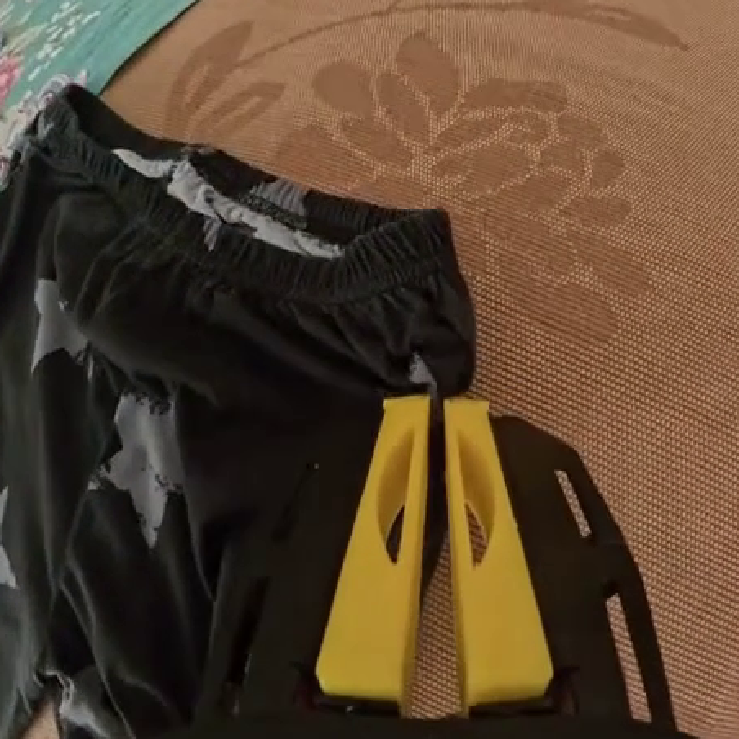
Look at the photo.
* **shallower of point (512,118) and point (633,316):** Point (633,316).
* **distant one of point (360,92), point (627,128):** Point (360,92).
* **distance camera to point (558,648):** 5.7 centimetres.
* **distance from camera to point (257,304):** 19.3 centimetres.
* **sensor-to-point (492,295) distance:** 19.2 centimetres.
